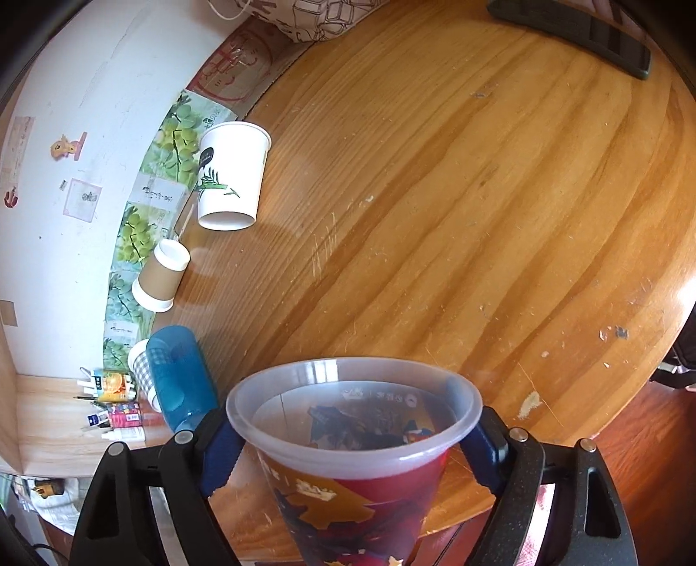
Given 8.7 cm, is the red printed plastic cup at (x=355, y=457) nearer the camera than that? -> yes
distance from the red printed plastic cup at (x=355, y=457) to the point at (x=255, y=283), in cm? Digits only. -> 18.2
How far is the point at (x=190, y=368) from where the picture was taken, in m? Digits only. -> 0.219
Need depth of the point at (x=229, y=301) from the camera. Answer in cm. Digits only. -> 23.5
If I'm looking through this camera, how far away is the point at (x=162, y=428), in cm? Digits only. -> 37.5
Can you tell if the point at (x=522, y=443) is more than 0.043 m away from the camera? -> yes
